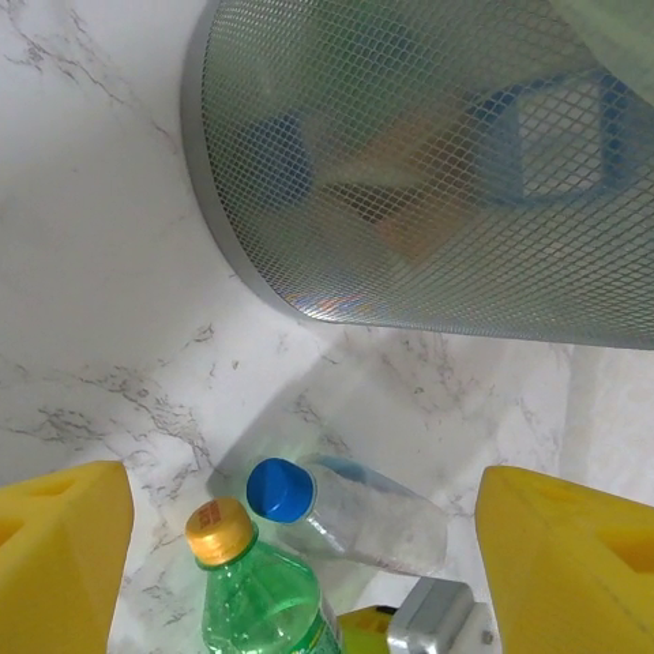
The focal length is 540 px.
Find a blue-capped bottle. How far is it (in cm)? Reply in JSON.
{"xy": [335, 510], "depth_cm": 29.0}
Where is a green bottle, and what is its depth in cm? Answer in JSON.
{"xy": [266, 606], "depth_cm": 24.6}
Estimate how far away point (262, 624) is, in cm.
24.5
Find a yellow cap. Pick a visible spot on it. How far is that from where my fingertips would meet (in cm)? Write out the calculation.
Where the fingertips would meet: pixel (304, 491), depth: about 9.5 cm
Yellow cap: pixel (221, 530), depth: about 24.1 cm
Forward = object depth - fingertip depth = 24.1 - 9.5 = 14.6 cm
Right of the fingertips: about -3.6 cm
Down from the fingertips: about 6.4 cm
Straight-line distance = sqrt(forward^2 + right^2 + down^2) = sqrt(14.6^2 + (-3.6)^2 + 6.4^2) = 16.3 cm
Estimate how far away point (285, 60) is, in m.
0.211
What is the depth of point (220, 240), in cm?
27.5
